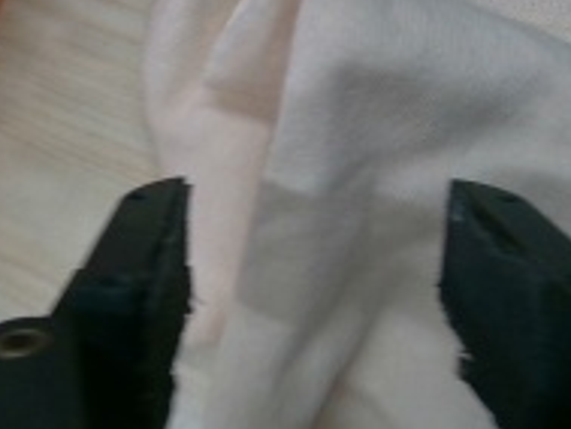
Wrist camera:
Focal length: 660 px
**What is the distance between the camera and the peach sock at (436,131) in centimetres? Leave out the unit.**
13.6

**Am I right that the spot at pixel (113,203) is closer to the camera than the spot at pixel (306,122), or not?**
no

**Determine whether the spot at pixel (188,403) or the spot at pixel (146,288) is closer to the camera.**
spot at pixel (146,288)

